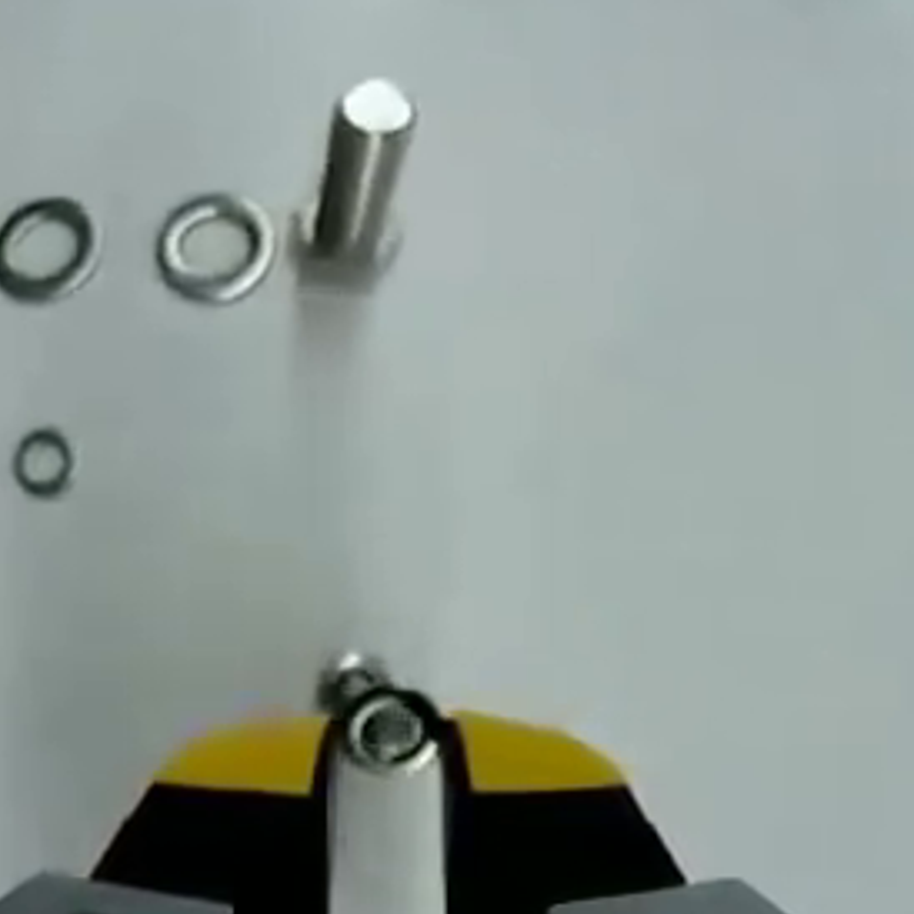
The breadth of the small washer at (211, 211) is about 36 mm.
The depth of the small washer at (211, 211) is 210 mm.
